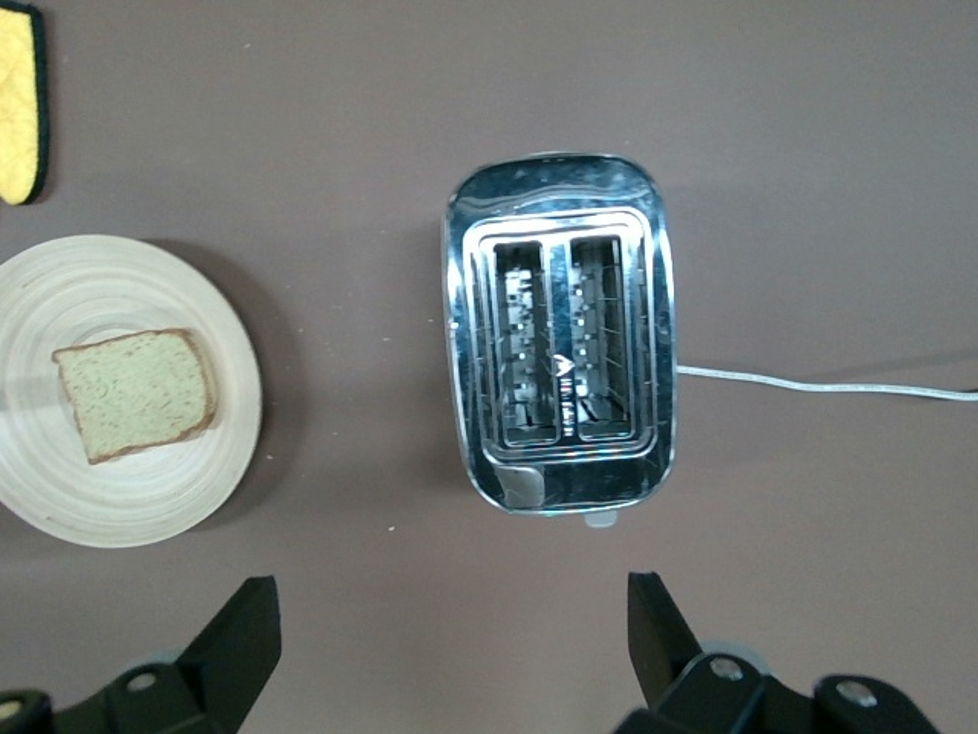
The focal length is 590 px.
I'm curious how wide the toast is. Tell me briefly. Edge to edge, the toast spans 142 millimeters.
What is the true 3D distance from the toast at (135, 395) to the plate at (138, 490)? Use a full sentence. The 3D distance between the toast and the plate comes to 97 millimeters.
